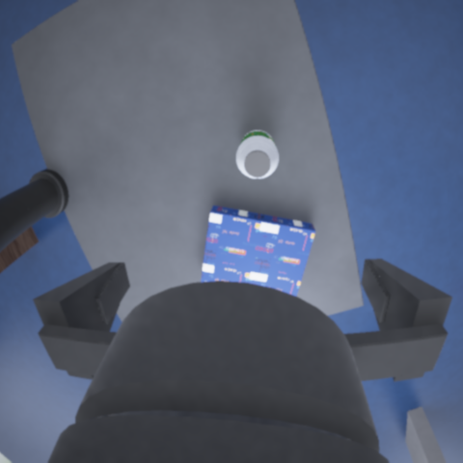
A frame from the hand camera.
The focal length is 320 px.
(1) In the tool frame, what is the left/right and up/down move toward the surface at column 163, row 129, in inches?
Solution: That's 5.9 inches left and 1.3 inches up.
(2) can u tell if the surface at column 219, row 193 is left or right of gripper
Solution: Looks like left.
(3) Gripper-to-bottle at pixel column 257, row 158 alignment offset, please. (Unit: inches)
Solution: Go 0.1 inches right and 0.3 inches up.
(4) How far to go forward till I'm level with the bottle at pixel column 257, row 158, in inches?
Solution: Roughly 9.2 inches.
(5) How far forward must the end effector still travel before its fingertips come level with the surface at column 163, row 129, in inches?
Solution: About 15.1 inches along the axis.
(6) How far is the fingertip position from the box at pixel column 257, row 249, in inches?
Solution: About 15.2 inches.
